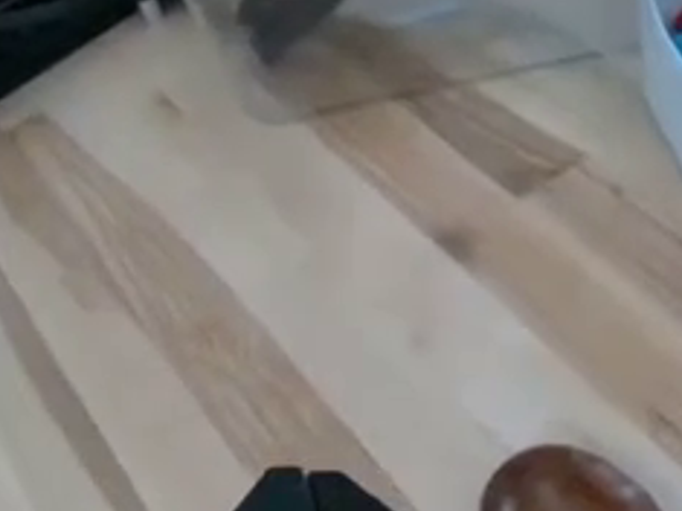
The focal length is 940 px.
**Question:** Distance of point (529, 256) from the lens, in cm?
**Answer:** 44.1 cm.

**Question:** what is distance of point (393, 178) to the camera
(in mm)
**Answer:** 486 mm.

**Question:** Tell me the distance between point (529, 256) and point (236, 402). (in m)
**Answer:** 0.147 m.

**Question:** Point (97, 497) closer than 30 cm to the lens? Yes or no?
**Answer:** No.

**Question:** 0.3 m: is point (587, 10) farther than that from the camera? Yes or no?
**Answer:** Yes.

